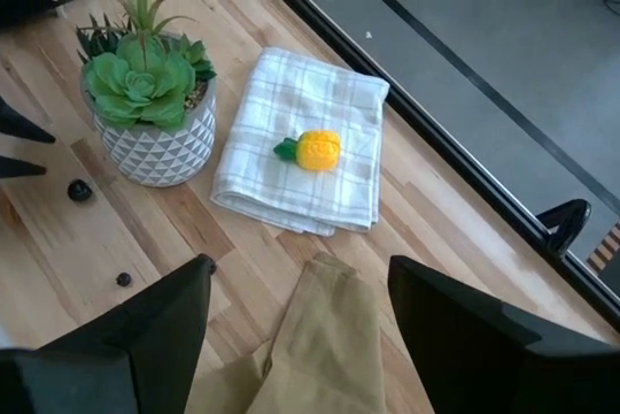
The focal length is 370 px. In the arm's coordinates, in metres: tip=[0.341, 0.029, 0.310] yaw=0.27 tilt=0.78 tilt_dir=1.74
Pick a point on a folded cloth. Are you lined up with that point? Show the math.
Folded cloth: at (299, 101)
Where the gripper would land if lowered straight down: (250, 343)
Gap right in the picture ≈ 0.059 m
Gap up in the picture ≈ 0.311 m
Picture right, in the arm's axes = (cos(yaw), sin(yaw)) = (cos(0.27), sin(0.27)) = (0.964, 0.267)
Picture up, in the arm's axes = (-sin(yaw), cos(yaw)) = (-0.267, 0.964)
Move = gap right * picture right + gap up * picture up = 0.059 * (0.964, 0.267) + 0.311 * (-0.267, 0.964) = (-0.026, 0.316) m
New position = tip + move = (0.341, 0.029) + (-0.026, 0.316) = (0.315, 0.345) m
Distance to move = sqrt((-0.026)^2 + 0.316^2) = 0.317 m
Lined up (within 0.02 m)? 0.317 >= 0.02, so no
